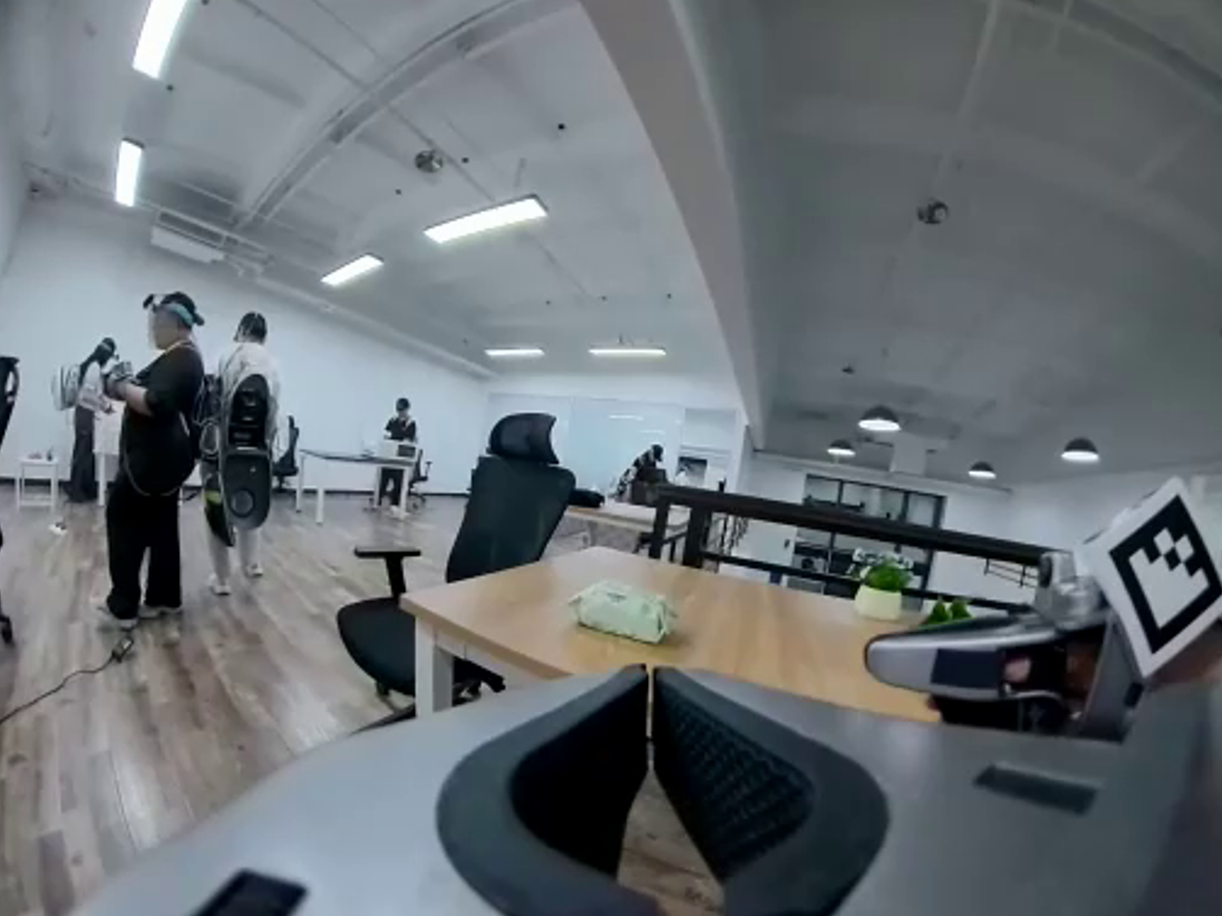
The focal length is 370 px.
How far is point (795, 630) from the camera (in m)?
0.721
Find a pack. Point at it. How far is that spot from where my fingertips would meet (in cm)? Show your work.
Where the fingertips would meet: at (669, 655), depth ≈ 11.0 cm
Pack: at (625, 613), depth ≈ 58.7 cm
Ahead = object depth - fingertip depth = 58.7 - 11.0 = 47.7 cm
Right of the fingertips ≈ -3.8 cm
Down from the fingertips ≈ 15.7 cm
Distance = sqrt(ahead^2 + right^2 + down^2) = sqrt(47.7^2 + (-3.8)^2 + 15.7^2) = 50.4 cm
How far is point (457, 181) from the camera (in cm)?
266.6
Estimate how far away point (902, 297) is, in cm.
305.3
